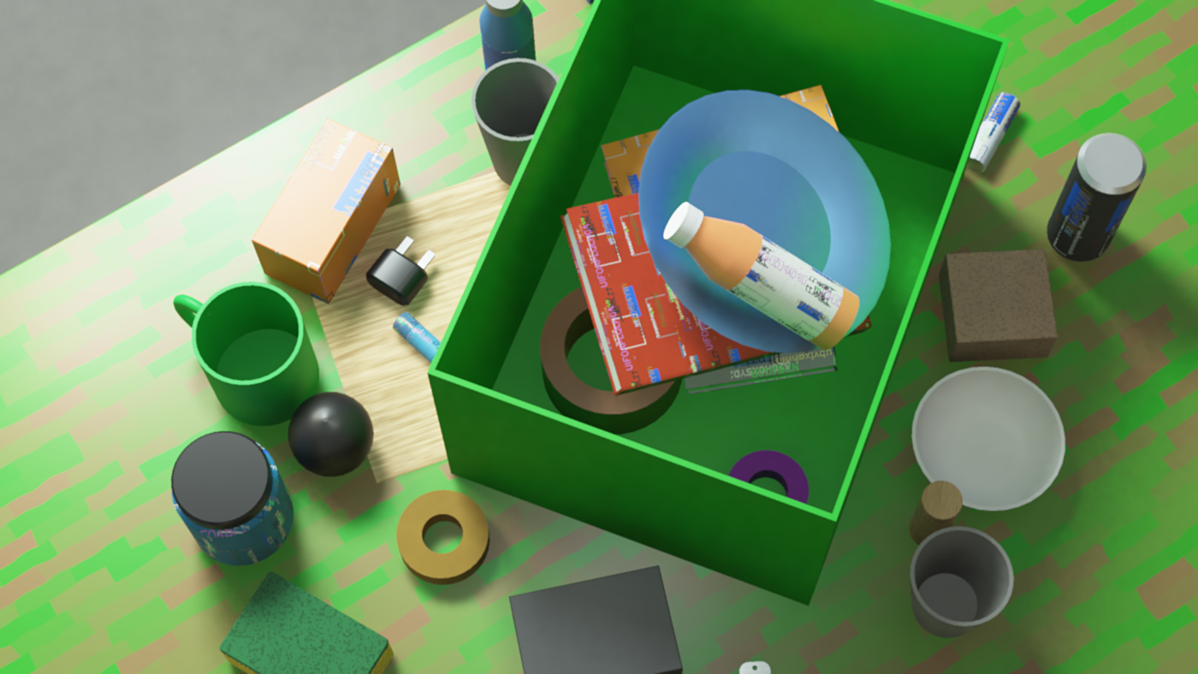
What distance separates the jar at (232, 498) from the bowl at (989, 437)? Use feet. 1.9
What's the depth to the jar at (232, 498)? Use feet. 5.0
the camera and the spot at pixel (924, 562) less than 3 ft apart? Nope
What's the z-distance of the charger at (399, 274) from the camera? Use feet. 5.5
